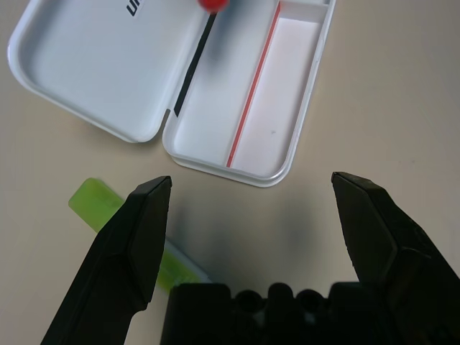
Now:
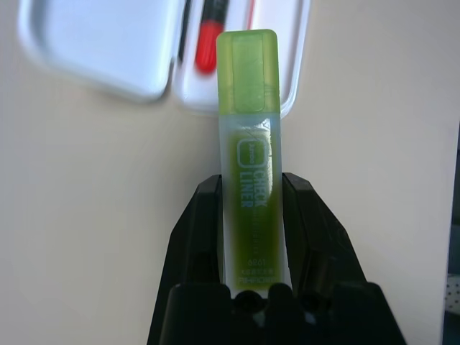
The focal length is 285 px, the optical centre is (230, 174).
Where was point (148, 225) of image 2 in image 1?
hidden
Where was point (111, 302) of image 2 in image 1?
out of view
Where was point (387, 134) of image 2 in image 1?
hidden
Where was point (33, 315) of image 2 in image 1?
out of view
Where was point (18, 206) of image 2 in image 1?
out of view
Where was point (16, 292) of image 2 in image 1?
out of view
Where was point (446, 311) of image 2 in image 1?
out of view
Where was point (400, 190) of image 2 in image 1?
hidden
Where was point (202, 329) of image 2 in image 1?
on the gripper
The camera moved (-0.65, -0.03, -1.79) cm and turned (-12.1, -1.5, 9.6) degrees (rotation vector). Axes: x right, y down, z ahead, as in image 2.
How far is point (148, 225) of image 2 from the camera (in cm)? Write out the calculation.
Match in image 1: hidden, so can't triangulate
Depth by eye: about 20.8 cm
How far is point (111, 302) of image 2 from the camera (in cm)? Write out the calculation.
Match in image 1: out of view, so can't triangulate
Depth by eye: about 21.0 cm
